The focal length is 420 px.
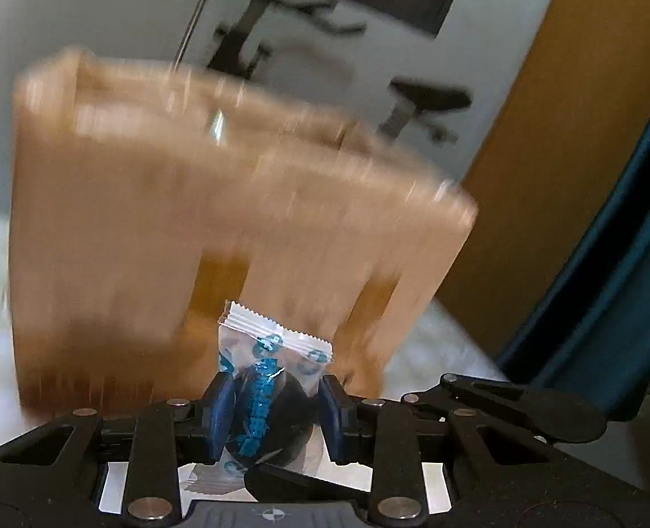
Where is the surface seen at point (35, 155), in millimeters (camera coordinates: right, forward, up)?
(-137, 164, 55)

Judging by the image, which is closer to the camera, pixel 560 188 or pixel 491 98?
pixel 560 188

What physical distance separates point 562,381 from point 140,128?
0.941m

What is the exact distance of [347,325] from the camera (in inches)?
12.41

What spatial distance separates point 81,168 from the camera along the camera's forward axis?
0.575 feet

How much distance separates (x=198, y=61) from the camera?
1540 mm

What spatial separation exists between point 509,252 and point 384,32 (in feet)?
3.027

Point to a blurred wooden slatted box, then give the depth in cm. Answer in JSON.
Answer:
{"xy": [220, 217], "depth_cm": 22.1}

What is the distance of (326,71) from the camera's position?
143.1 cm

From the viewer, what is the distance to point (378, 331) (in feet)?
1.107

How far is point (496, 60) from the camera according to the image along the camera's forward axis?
1227 millimetres

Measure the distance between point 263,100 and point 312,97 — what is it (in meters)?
1.175

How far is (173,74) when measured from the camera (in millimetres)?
341

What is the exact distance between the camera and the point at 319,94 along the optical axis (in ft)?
4.808

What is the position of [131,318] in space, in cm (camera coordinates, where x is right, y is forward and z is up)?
(-11.7, 23.7, -3.3)

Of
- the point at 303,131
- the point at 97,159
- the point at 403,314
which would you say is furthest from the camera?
the point at 303,131

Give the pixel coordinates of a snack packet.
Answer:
[268, 382]

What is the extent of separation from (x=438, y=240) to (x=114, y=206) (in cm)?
21.8
